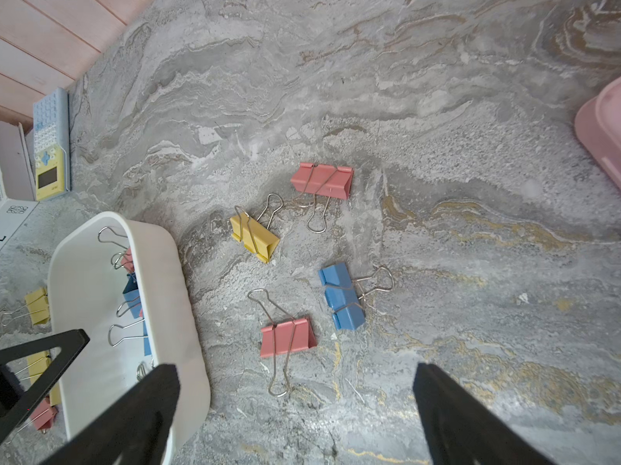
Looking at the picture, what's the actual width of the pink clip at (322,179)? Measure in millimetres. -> 27 millimeters
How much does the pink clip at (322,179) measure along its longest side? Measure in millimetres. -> 53 millimeters
